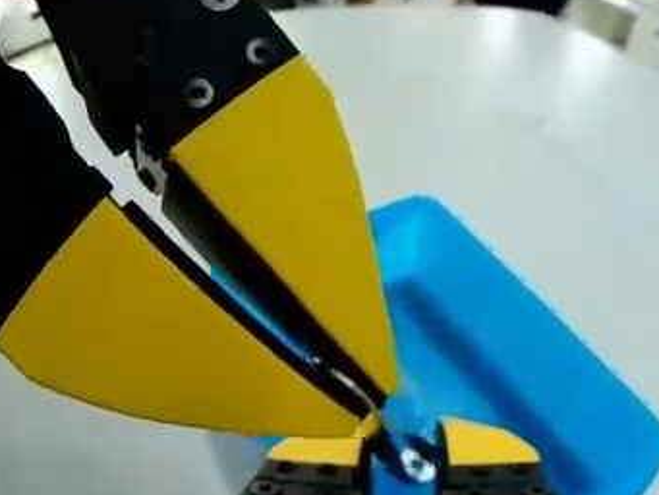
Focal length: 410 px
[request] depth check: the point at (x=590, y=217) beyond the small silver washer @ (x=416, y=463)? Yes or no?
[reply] yes
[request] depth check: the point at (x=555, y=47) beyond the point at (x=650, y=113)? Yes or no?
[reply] yes
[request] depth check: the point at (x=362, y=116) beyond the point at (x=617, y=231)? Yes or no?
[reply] yes
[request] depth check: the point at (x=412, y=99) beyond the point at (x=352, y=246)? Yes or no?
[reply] yes
